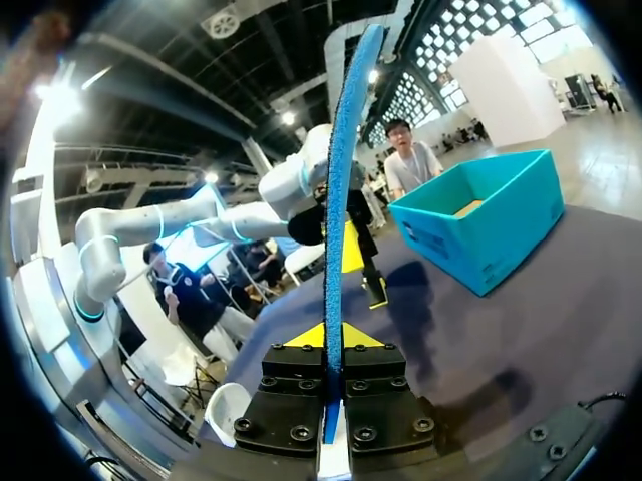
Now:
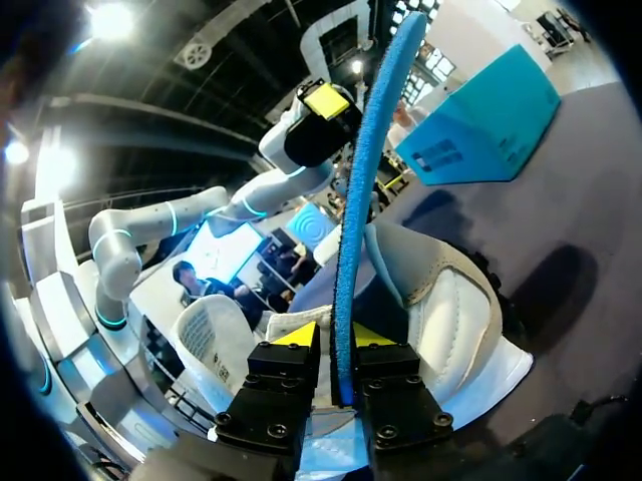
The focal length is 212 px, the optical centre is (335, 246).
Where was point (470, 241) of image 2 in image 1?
[426, 344]
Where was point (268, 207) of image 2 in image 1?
[254, 236]
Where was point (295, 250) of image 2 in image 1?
[266, 244]
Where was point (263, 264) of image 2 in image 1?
[231, 253]
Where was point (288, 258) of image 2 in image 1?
[259, 252]
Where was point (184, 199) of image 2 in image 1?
[173, 205]
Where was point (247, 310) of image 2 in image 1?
[211, 302]
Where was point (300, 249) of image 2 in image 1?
[271, 244]
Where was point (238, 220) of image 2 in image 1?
[223, 239]
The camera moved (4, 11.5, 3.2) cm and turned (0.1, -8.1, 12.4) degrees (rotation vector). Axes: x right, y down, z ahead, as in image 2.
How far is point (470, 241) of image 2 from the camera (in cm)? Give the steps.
In image 1: (426, 344)
Lens distortion: too large to triangulate
Depth by eye ≈ 21.0 cm
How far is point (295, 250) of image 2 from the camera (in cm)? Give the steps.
In image 1: (266, 244)
Lens distortion: small
Corrected for the turn = (266, 244) rotated by (-0.1, 8.1, -12.4) degrees = (299, 256)
Shift in y = 256 − 250 = 6 px, too small to triangulate
Depth by eye ≈ 427.2 cm
